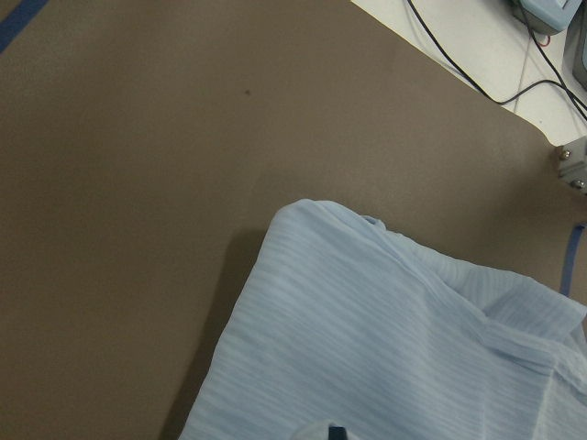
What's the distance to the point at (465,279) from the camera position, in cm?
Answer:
28.5
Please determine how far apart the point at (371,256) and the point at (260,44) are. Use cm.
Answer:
15.4
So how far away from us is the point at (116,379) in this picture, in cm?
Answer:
19.7
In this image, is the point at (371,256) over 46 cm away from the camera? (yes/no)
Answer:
No
